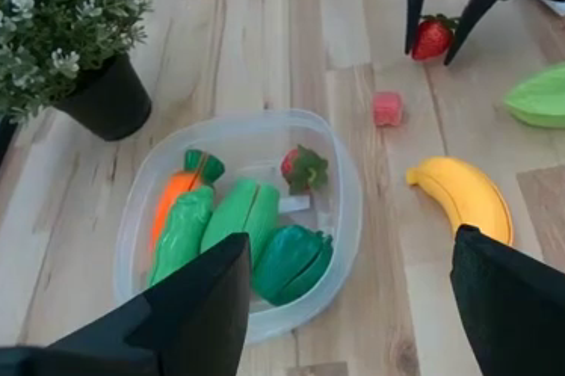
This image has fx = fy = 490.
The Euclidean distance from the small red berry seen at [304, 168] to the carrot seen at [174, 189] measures 0.099 m.
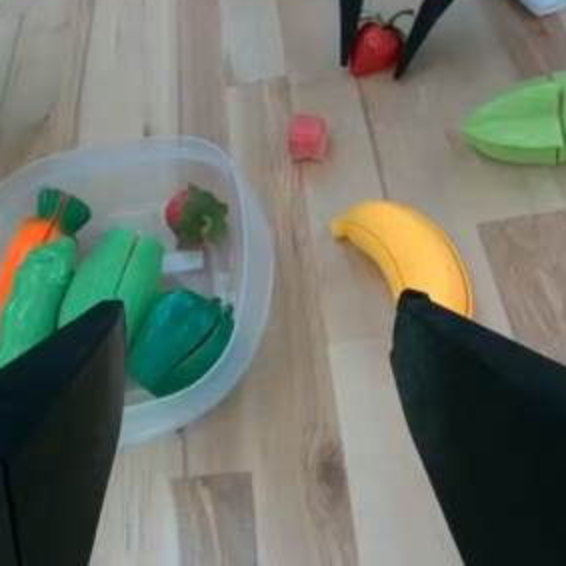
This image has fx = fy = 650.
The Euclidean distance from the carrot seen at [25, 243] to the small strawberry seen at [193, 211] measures 0.097 m.
